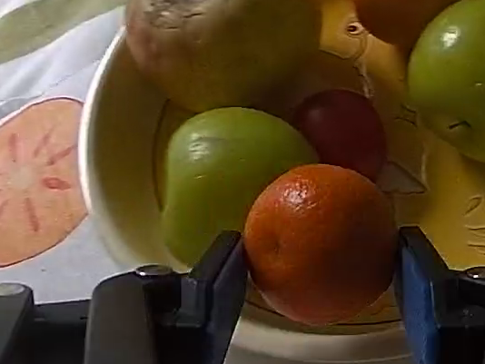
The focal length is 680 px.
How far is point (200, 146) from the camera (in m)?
0.197
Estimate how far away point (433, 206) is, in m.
0.224
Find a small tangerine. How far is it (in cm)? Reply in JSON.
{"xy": [320, 243], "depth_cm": 13.7}
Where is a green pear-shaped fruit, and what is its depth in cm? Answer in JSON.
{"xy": [217, 173], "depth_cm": 19.2}
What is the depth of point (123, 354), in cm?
8.0
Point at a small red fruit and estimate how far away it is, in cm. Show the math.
Position in the image: (344, 128)
Edge pixels: (317, 92), (379, 179)
Apparent size = √((379 − 317)² + (179 − 92)²) = 107 px
Real size ≈ 3.6 cm
Depth = focal length × real size ÷ apparent size = 680 × 3.6 ÷ 107 = 22.9 cm
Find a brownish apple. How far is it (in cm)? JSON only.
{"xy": [222, 14], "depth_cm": 22.1}
